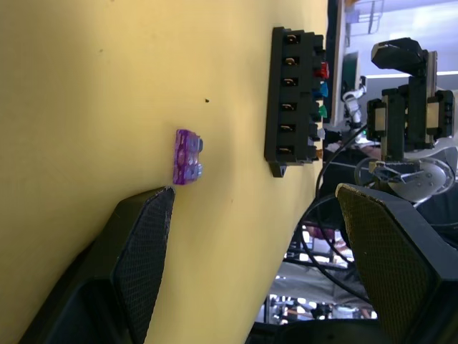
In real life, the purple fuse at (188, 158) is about 1.9 centimeters long.
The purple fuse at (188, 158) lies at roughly 10.2 centimeters from the camera.
